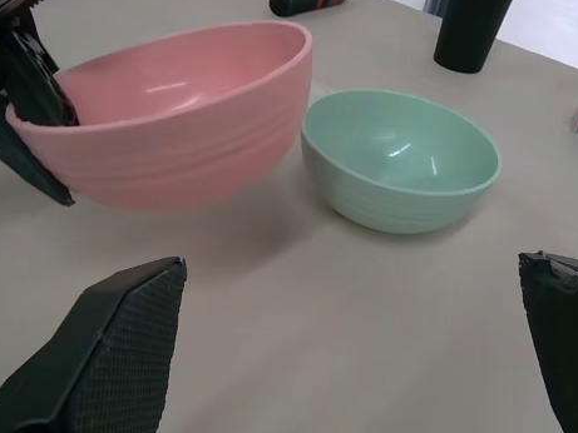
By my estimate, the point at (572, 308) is 78 mm from the camera.
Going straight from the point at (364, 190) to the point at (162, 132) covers 133 mm.
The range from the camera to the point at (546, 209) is 377 mm.
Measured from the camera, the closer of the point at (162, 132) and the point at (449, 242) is the point at (162, 132).
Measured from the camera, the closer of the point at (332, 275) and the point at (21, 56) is the point at (21, 56).
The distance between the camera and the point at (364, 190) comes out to 277 mm.
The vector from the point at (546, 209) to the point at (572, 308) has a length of 337 mm.
